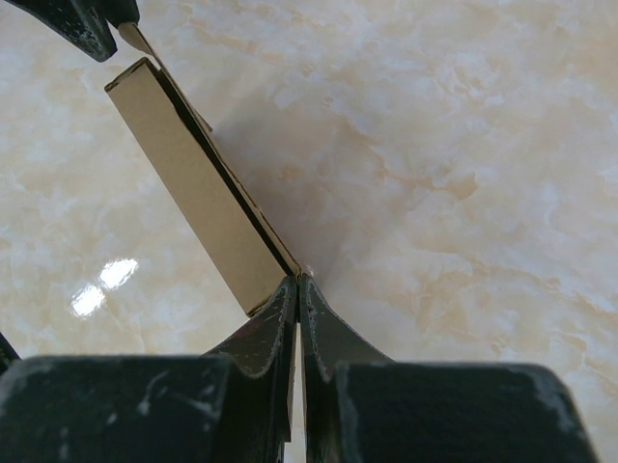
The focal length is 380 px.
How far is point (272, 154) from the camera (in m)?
0.257
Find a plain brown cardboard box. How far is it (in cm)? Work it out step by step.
Location: (252, 259)
Opposite edges: (164, 184), (216, 149)
Apparent size = sqrt((216 - 164)^2 + (184 - 149)^2) = 63 px
Actual size ≈ 2.8 cm
Distance from the camera = focal length * actual size / apparent size = 380 * 2.8 / 63 = 16.9 cm
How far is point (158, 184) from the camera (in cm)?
25.9
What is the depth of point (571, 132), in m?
0.243
